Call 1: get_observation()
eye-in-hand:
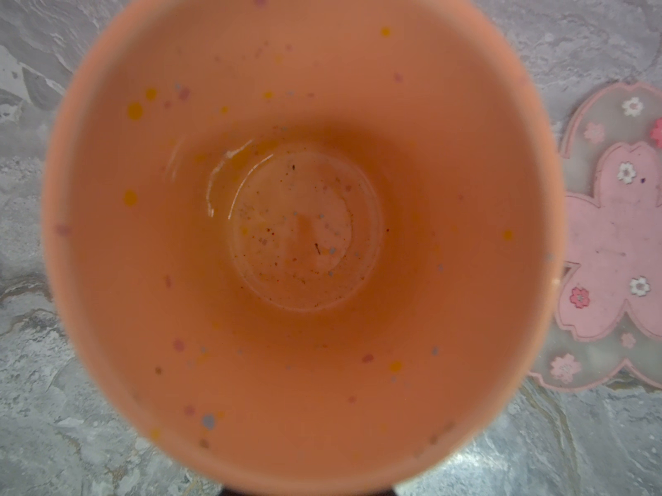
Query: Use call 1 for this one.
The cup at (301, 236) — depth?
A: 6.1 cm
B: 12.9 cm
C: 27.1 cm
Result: B
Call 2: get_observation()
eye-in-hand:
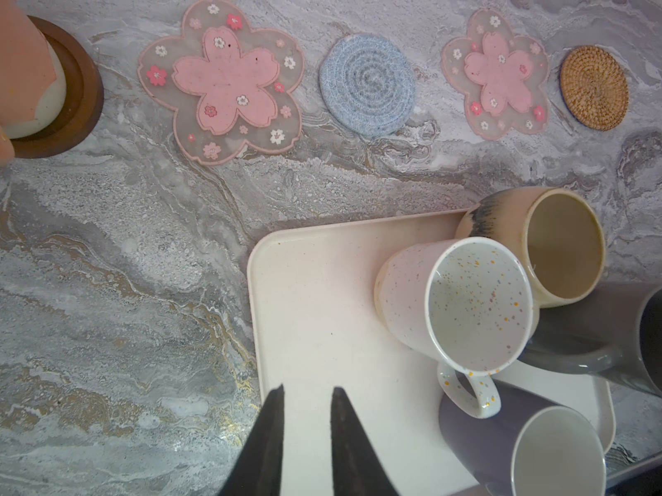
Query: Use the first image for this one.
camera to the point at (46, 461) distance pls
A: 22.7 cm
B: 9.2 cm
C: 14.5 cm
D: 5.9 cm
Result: C
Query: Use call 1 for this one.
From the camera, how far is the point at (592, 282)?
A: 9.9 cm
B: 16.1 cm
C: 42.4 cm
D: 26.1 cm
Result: B
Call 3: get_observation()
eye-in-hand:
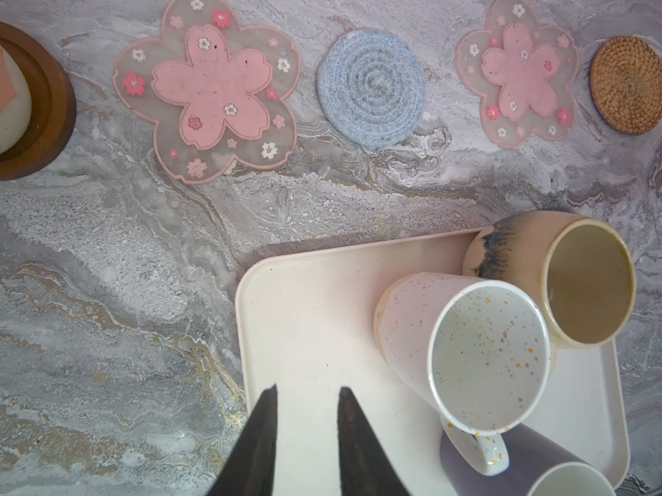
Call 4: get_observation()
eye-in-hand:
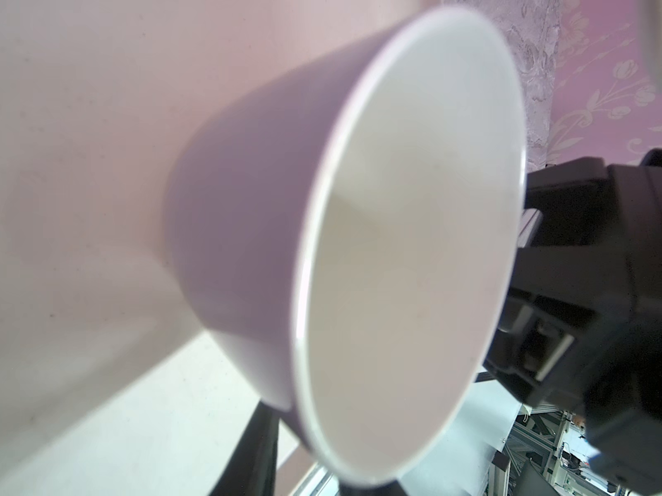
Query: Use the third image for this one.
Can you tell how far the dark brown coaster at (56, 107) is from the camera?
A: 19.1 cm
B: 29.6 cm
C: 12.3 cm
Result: A
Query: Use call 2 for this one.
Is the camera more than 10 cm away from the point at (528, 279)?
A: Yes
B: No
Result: A
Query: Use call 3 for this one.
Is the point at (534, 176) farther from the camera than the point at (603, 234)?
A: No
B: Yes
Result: B
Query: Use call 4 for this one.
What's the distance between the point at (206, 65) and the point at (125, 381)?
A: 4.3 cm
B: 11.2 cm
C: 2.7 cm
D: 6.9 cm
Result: B
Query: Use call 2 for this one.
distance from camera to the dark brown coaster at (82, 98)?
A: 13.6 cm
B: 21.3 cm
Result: B
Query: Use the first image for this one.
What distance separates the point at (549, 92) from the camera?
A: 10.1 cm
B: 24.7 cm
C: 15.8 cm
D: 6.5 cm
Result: C
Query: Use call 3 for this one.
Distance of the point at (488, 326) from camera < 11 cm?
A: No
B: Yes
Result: A
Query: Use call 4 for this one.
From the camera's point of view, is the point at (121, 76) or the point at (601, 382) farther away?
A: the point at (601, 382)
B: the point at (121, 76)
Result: A
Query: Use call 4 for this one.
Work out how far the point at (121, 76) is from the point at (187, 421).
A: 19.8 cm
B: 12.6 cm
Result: B
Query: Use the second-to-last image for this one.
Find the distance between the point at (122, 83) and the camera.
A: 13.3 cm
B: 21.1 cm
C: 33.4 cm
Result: B
